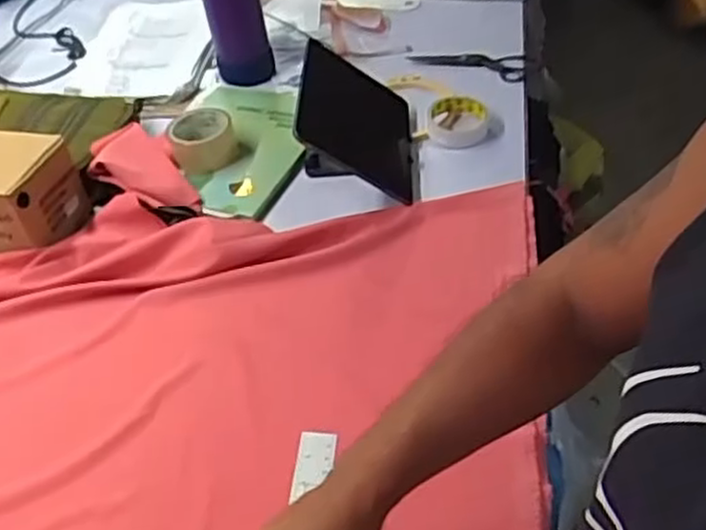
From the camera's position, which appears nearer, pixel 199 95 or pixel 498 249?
pixel 498 249

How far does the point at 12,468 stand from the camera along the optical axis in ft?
2.393

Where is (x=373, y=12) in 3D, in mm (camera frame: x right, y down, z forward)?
(36, -451, 1349)

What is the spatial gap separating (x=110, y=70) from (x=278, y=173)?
18.60 inches

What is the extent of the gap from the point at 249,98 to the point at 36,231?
1.304 ft

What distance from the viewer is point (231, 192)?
999mm

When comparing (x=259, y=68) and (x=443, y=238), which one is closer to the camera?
(x=443, y=238)

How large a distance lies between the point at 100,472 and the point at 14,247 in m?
0.358

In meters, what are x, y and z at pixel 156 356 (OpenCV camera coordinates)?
(-0.212, 0.098, 0.812)

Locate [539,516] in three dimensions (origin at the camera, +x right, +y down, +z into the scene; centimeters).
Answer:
(15.7, 21.1, 63.2)

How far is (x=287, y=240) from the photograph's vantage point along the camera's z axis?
2.952ft

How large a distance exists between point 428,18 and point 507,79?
10.43 inches

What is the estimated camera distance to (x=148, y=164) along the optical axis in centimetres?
99.5

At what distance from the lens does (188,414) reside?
2.447 feet

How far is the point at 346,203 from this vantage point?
0.997m

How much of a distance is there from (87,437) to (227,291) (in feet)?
0.721

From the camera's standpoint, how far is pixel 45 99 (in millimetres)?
1159

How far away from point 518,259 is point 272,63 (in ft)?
1.934

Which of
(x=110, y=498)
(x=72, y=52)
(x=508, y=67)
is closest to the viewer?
(x=110, y=498)

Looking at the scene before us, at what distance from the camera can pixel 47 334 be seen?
85.8 centimetres

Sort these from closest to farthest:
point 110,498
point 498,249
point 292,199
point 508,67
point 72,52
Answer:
point 110,498 → point 498,249 → point 292,199 → point 508,67 → point 72,52

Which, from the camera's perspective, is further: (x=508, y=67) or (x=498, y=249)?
(x=508, y=67)

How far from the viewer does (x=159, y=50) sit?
1316mm
